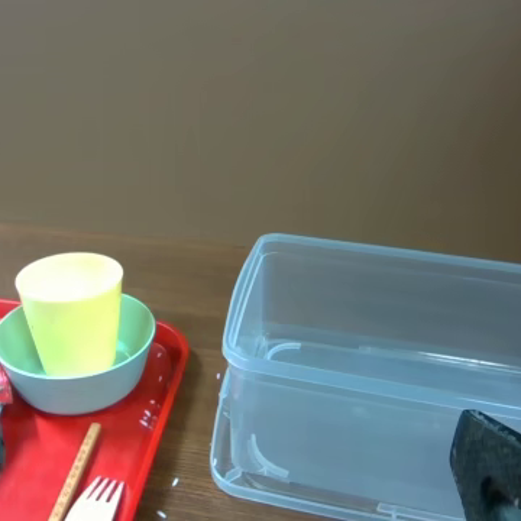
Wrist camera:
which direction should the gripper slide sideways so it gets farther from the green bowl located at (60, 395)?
Right

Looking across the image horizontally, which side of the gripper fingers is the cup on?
Left

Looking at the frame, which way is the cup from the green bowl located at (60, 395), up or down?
Up

